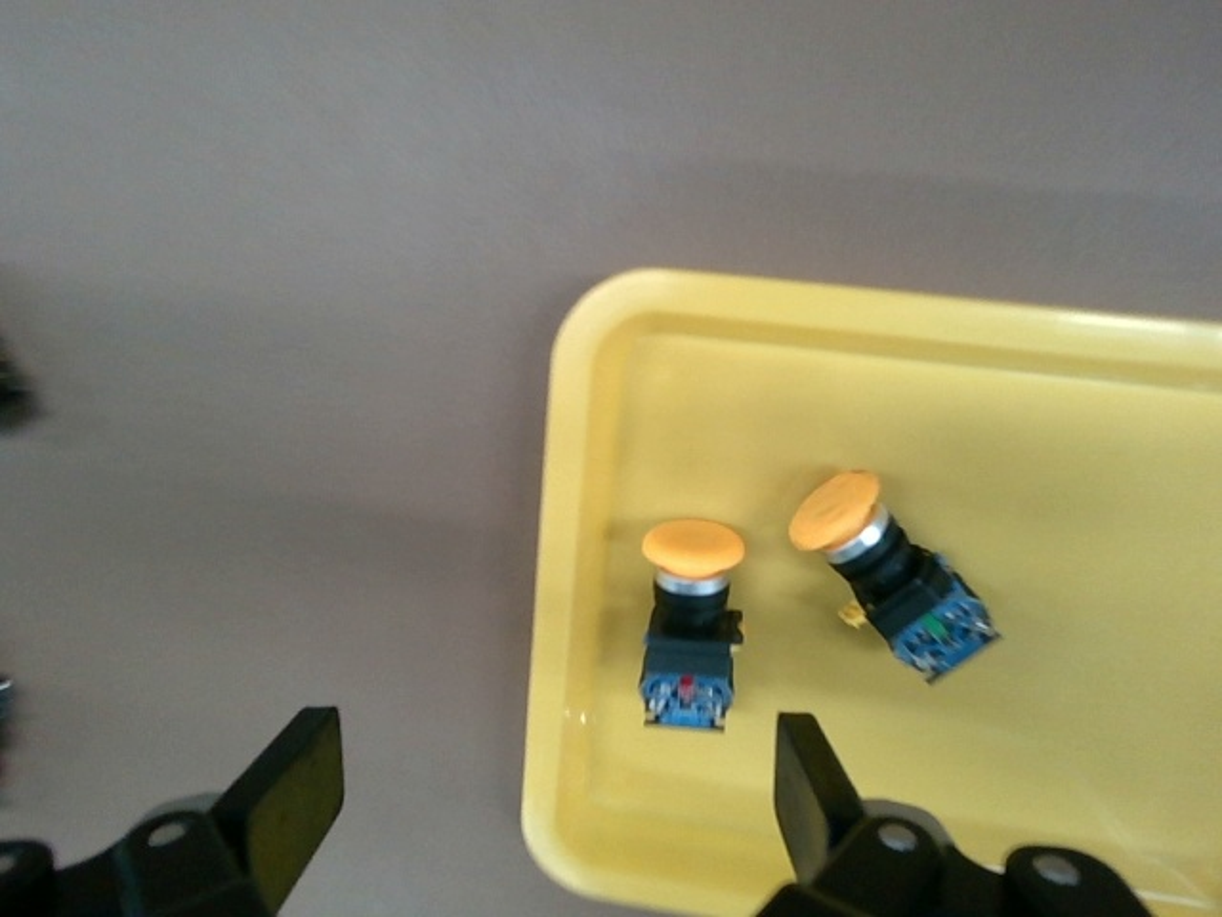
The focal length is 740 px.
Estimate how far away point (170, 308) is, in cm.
30.4
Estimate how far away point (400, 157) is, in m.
0.276
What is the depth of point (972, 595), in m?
0.267
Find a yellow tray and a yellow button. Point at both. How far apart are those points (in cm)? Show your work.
Yellow tray: at (1041, 444), depth ≈ 27.1 cm
Yellow button: at (694, 549), depth ≈ 27.2 cm
Offset across the image ≈ 13.4 cm
Depth offset = 27.2 - 27.1 = 0.1 cm
Straight-line distance = √(offset across the image² + depth offset²) = √(13.4² + 0.1²) = 13.4 cm
